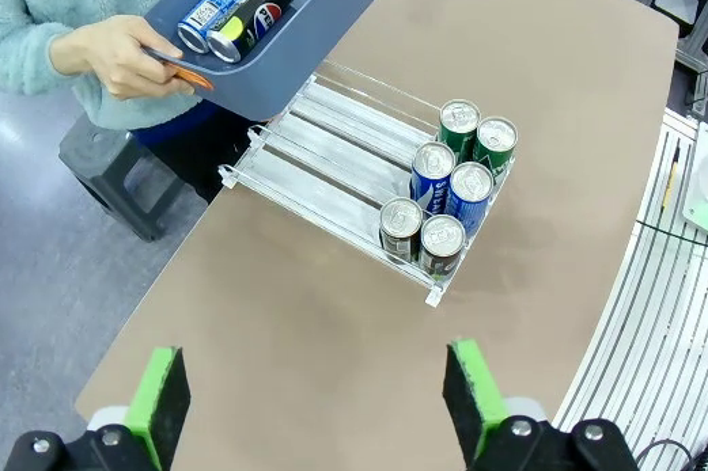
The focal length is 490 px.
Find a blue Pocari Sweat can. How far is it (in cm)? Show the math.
Pixel: (434, 156)
Edges: (412, 173), (449, 181)
Size in pixels = √((449 - 412)² + (181 - 173)²) = 38 px
True size ≈ 4.6 cm
Distance = focal length × true size / size in pixels = 490 × 4.6 / 38 = 59.3 cm
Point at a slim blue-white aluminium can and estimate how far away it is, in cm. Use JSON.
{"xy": [211, 12], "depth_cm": 54.2}
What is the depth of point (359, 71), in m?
0.817
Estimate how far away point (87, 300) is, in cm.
171.3
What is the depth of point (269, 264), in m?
0.704
